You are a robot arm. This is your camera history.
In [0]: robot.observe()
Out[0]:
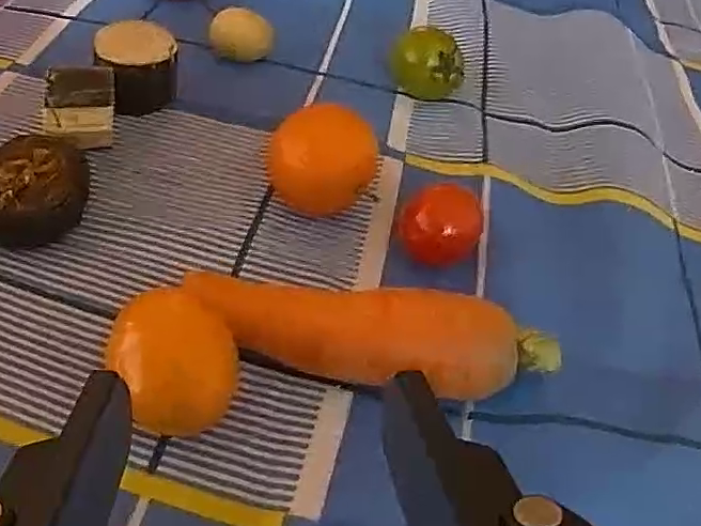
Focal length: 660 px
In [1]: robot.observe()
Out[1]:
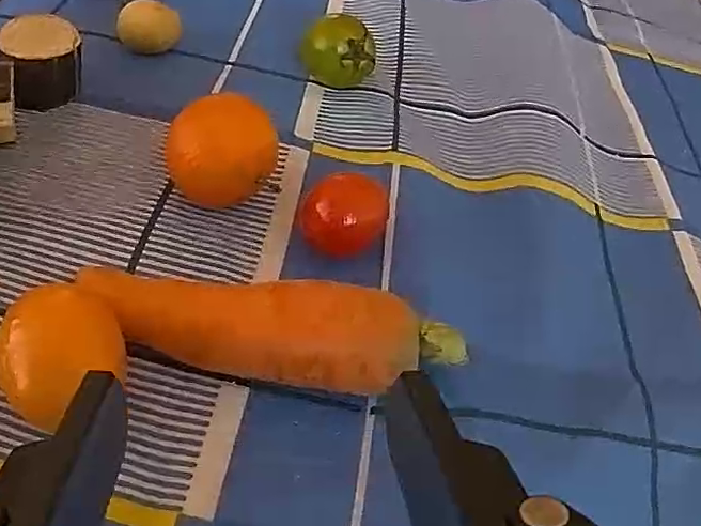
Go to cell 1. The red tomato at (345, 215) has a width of 29mm.
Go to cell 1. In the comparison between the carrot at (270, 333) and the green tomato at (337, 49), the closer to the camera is the carrot.
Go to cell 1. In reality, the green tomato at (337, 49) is 34mm wide.
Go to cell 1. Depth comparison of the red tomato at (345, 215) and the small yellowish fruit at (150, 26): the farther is the small yellowish fruit.
